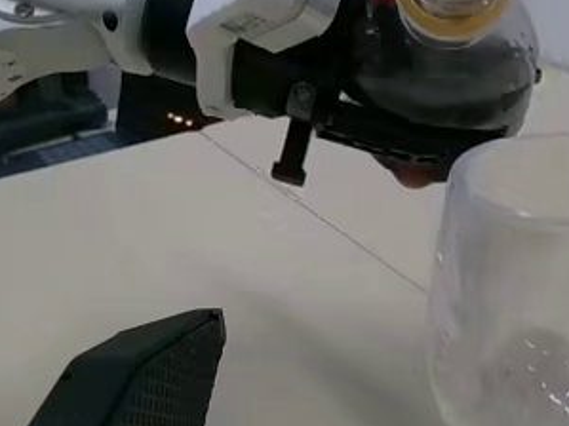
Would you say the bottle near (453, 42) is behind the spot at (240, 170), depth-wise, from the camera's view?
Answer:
nope
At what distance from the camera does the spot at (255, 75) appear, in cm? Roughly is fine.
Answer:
27
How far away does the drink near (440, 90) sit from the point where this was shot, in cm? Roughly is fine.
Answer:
24
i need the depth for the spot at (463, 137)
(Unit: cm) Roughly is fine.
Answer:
25
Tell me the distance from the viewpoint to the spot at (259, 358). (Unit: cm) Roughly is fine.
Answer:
43
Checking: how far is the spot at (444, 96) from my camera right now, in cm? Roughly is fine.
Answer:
24
